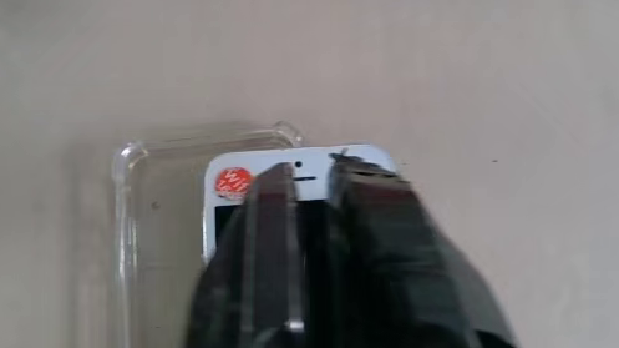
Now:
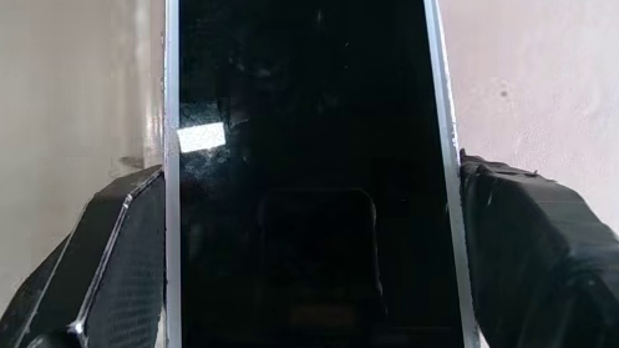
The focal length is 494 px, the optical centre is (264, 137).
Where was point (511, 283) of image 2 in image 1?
on the gripper
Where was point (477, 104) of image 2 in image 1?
hidden
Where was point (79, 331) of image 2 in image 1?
on the gripper
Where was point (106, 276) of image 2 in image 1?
on the gripper
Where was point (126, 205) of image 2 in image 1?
on the gripper
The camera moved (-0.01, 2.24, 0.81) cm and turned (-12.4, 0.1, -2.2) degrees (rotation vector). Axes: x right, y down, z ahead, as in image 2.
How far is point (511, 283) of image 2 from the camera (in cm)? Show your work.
In image 1: it moves with the camera, so can't triangulate
Estimated depth ≈ 7.3 cm
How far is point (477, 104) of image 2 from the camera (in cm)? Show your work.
In image 1: hidden, so can't triangulate
Estimated depth ≈ 13.4 cm
